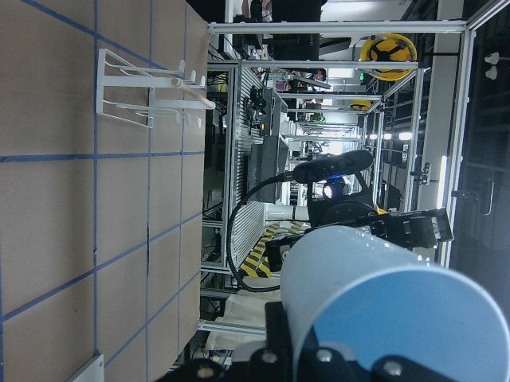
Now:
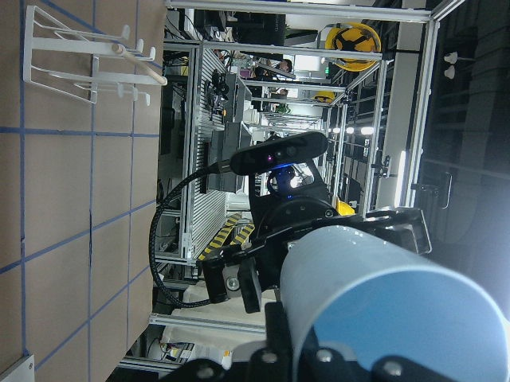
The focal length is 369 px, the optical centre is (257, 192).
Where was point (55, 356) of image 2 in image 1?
[120, 356]
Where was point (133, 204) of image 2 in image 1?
[183, 217]
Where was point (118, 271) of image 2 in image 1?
[170, 279]
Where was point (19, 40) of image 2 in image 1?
[93, 79]
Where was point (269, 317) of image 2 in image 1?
on the gripper
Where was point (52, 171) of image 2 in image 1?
[118, 190]
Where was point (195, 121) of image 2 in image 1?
[235, 136]
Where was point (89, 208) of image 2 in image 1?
[147, 221]
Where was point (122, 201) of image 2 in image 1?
[173, 215]
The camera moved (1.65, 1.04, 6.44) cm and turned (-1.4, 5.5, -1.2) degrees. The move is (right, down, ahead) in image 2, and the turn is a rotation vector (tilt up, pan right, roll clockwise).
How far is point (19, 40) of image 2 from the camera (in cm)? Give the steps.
In image 1: (93, 79)
Lens distortion: small
With the camera's turn undone = (93, 79) rotated by (1.4, -5.5, 1.2) degrees = (50, 59)
Shift in x = 50 - 19 = 31 px
Pixels from centre = 50 - 257 = -207 px
Depth = (focal length × move right - pixels from centre × move ahead) / shift = (369 × 1.65 - (-207) × 6.44) / 31 = (608.85 - (-1333.08)) / 31 = 1941.93 / 31 = 62.6 cm
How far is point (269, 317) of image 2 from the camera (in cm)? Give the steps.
In image 1: it moves with the camera, so can't triangulate
Depth by eye ≈ 14.3 cm
